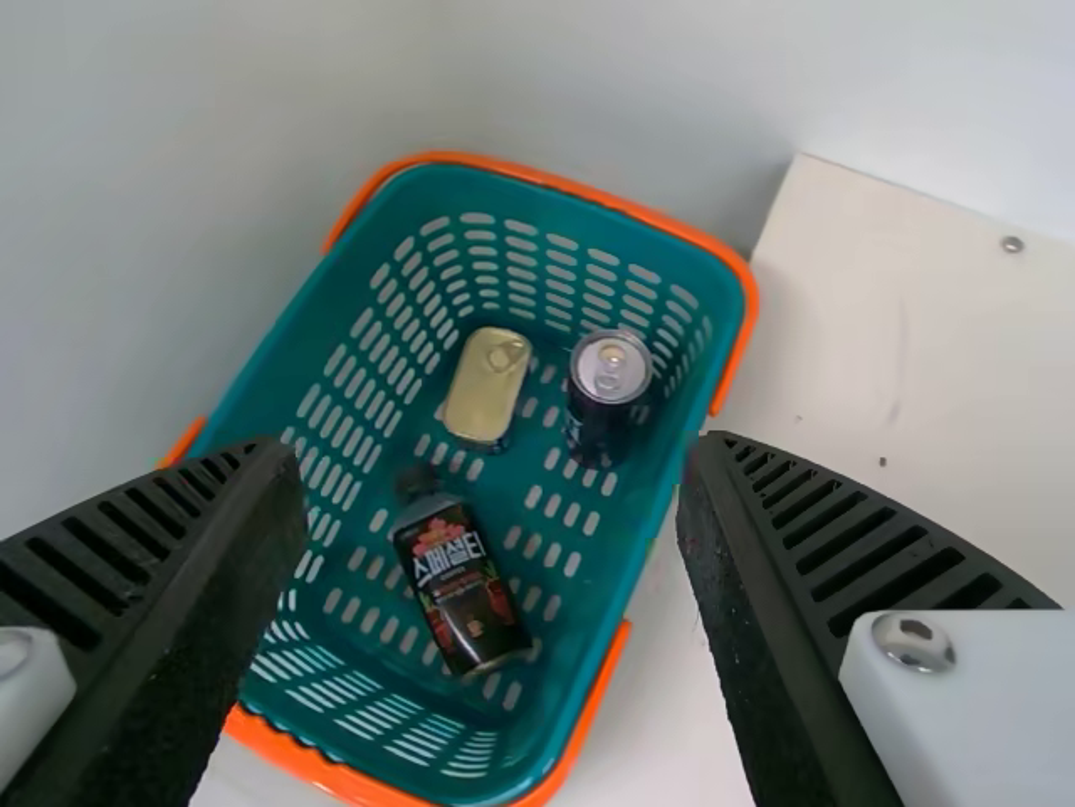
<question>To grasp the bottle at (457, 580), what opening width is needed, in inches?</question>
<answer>For the bottle at (457, 580), the width is 2.4 inches.</answer>
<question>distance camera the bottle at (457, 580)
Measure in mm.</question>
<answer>The bottle at (457, 580) has a depth from the camera of 467 millimeters.</answer>
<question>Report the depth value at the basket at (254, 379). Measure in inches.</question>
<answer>Relative to the camera, the basket at (254, 379) sits at a depth of 15.4 inches.</answer>
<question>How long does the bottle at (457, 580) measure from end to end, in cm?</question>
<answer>The estimated length of the bottle at (457, 580) is 16.1 centimeters.</answer>
